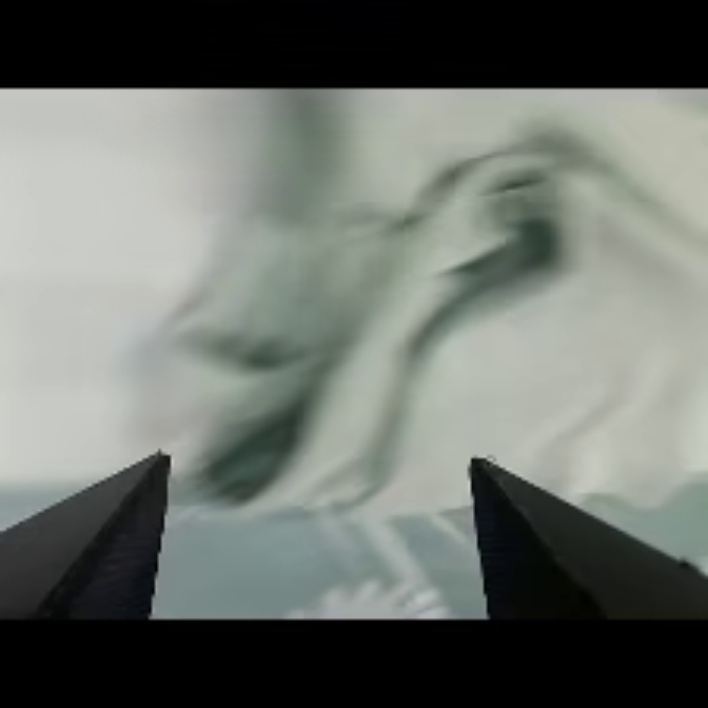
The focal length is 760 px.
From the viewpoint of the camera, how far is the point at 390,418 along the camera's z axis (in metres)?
0.30

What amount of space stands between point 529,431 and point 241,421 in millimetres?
139

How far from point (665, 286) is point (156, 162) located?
224 mm

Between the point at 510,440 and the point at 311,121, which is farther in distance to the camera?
the point at 510,440

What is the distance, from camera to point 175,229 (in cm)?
22.0

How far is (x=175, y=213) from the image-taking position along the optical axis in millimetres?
217

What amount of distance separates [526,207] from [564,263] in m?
0.04

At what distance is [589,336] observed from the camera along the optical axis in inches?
12.62

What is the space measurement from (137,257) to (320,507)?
0.14 m

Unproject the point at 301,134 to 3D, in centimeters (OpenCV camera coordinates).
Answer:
(-0.8, -6.7, 21.9)

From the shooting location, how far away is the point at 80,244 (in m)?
0.21

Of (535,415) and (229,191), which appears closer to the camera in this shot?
(229,191)

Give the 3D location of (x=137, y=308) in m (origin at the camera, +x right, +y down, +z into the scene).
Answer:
(-0.058, -0.018, 0.230)

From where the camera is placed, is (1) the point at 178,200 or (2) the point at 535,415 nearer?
(1) the point at 178,200

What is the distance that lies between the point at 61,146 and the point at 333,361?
0.389 feet

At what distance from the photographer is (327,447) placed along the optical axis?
297 mm

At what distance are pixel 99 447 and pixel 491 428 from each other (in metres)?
0.17

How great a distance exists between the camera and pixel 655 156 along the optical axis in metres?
0.28

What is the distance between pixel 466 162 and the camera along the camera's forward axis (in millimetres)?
247

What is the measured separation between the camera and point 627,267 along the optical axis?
1.008 ft

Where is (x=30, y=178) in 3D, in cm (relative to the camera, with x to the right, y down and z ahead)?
(-7.8, -4.9, 19.6)
